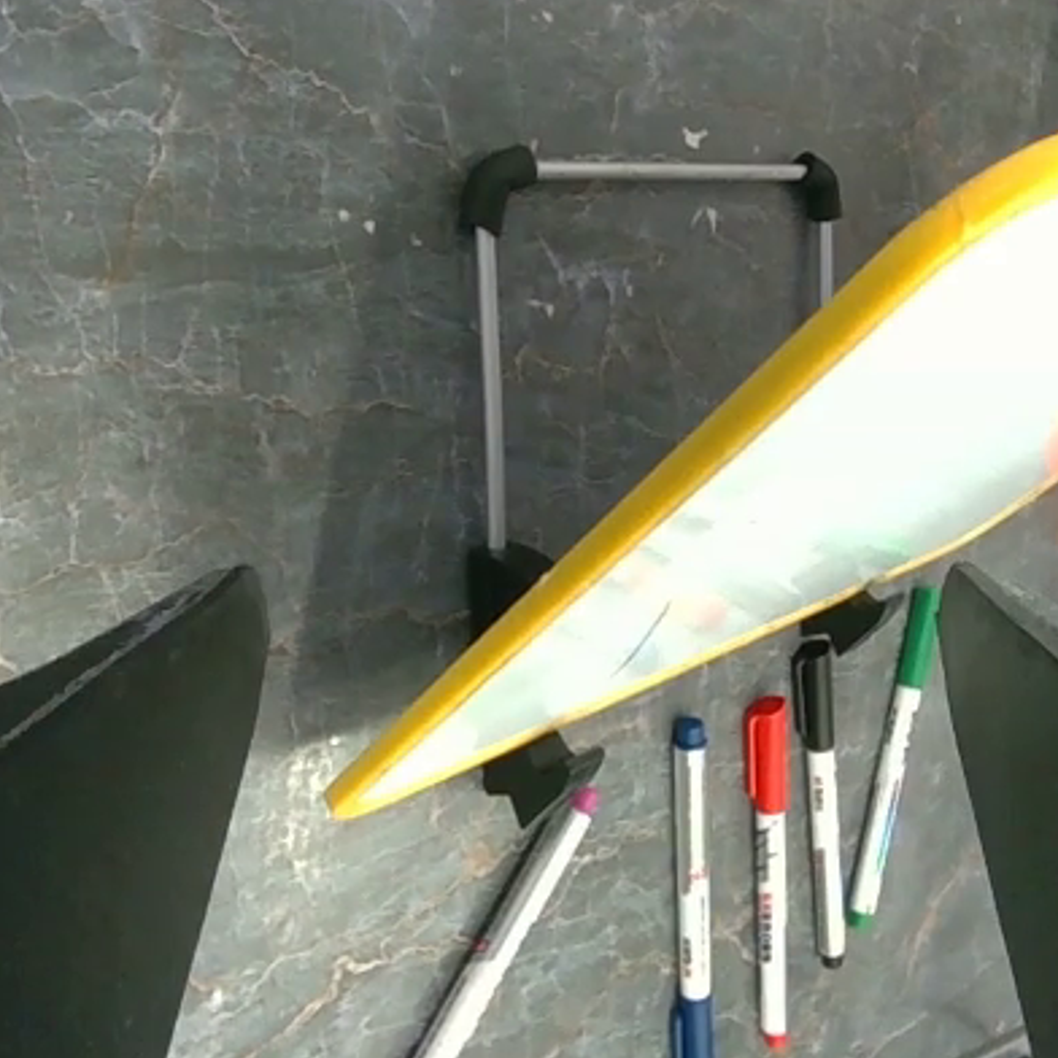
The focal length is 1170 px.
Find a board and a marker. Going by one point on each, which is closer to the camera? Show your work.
Board: pixel (989, 290), depth ≈ 15.1 cm
Marker: pixel (894, 762), depth ≈ 47.6 cm
Compare the depths: 15.1 < 47.6
Closer: board
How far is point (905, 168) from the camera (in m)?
0.437
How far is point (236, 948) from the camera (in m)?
0.268
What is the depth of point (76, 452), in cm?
22.7
